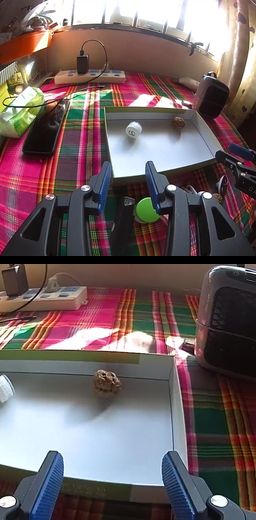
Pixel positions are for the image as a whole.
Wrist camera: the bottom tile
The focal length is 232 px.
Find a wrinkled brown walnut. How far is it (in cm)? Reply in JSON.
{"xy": [107, 383], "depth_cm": 22.5}
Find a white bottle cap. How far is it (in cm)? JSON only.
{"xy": [2, 388], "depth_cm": 22.8}
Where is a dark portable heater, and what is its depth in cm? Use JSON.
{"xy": [244, 322], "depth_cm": 20.8}
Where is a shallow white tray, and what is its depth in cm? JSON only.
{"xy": [178, 417], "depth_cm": 19.2}
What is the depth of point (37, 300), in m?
0.410
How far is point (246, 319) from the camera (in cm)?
20.5
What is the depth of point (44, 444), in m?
0.205
